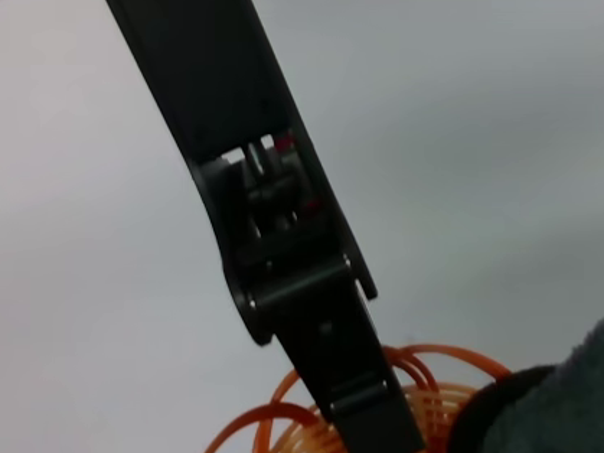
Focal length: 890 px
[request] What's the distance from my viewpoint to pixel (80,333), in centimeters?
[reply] The depth is 36.8 cm.
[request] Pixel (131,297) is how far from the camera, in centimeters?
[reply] The camera is 36.9 cm from pixel (131,297).
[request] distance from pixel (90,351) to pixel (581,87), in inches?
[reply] Best guess: 9.1 in.
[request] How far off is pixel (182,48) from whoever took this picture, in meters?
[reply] Around 0.143 m.
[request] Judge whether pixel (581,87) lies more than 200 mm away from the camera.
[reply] yes
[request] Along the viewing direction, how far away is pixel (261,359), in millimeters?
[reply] 359 mm.
